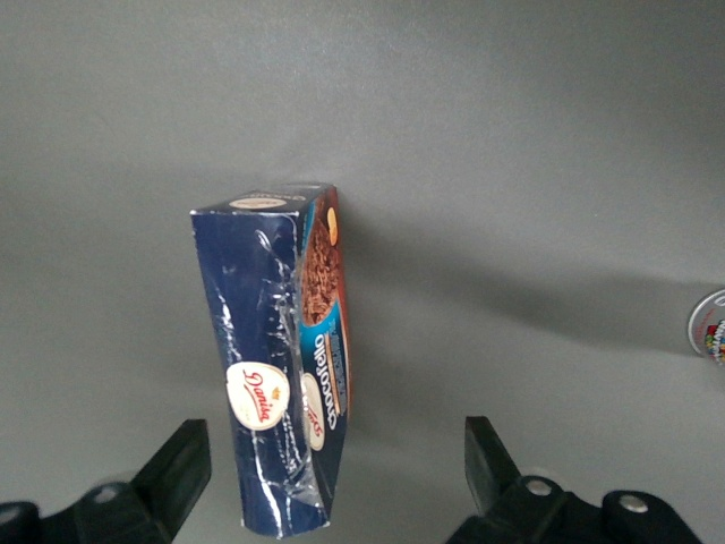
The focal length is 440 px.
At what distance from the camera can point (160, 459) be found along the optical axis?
122 mm

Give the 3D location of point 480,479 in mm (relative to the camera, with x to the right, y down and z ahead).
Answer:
(33, 58, 125)

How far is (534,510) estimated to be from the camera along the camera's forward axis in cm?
9.4

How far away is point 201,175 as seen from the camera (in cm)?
25.8

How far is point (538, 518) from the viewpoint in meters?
0.091

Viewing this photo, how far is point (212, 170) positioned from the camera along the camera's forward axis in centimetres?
25.7

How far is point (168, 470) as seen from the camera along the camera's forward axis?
0.120 metres

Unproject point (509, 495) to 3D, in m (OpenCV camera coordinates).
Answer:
(0.033, 0.050, 0.100)

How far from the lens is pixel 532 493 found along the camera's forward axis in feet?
0.328

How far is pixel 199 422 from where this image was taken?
0.479 ft

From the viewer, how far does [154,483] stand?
0.114 metres

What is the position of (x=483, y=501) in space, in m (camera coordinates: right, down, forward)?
(0.032, 0.062, 0.121)
